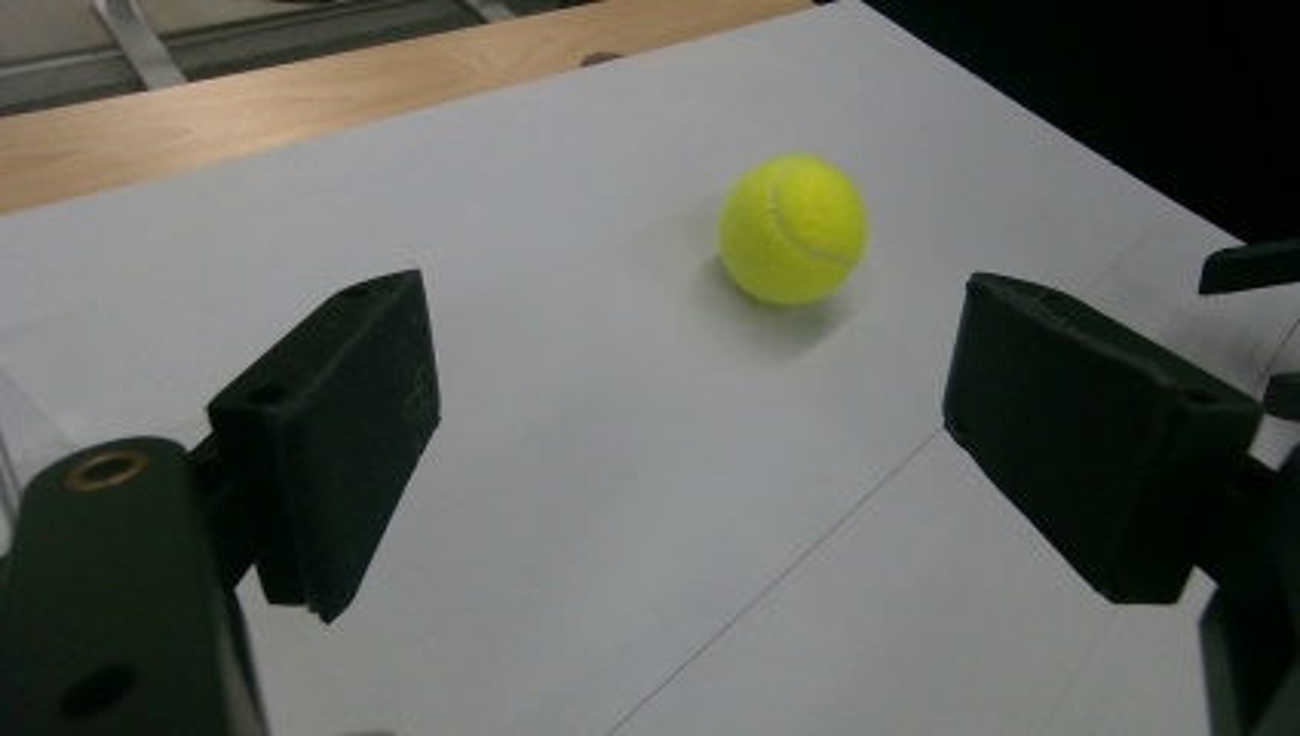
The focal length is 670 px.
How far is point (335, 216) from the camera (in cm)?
30.3
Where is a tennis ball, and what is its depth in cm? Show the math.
Location: (792, 225)
Edge pixels: (794, 154), (794, 302)
Apparent size = 302 − 154 = 148 px
Real size ≈ 6.4 cm
Depth = focal length × real size ÷ apparent size = 670 × 6.4 ÷ 148 = 29.0 cm
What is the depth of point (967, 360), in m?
0.097
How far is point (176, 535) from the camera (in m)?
0.058
